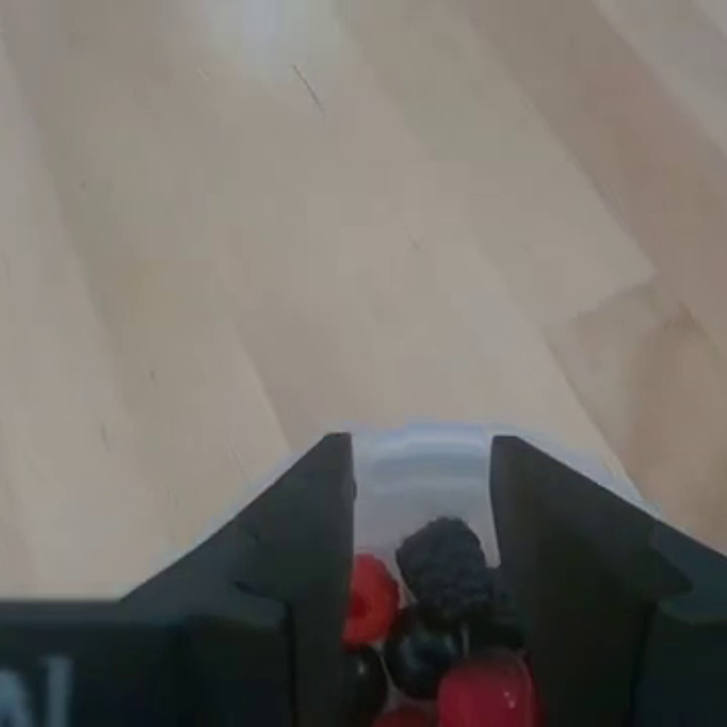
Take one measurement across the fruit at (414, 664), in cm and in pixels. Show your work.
Actual size ≈ 1.9 cm
Opposite edges: (402, 691), (436, 622)
Size in the image = √((436 - 402)² + (691 - 622)²) = 77 px
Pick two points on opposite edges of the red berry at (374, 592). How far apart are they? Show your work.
Actual size ≈ 2.1 cm
Opposite edges: (367, 643), (379, 559)
Size in the image = √((379 - 367)² + (643 - 559)²) = 85 px
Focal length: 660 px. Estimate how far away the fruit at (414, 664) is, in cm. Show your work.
Distance = focal length · actual size / size in the image = 660 · 1.9 / 77 = 16.3 cm
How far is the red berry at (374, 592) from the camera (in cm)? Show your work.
Distance = focal length · actual size / size in the image = 660 · 2.1 / 85 = 16.3 cm
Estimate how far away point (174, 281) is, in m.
0.250
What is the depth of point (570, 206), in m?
0.241
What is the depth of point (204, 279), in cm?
24.9
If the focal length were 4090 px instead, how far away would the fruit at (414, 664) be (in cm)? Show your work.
Distance = focal length · actual size / size in the image = 4090 · 1.9 / 77 = 100.9 cm
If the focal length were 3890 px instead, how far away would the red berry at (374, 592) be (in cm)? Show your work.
Distance = focal length · actual size / size in the image = 3890 · 2.1 / 85 = 96.1 cm
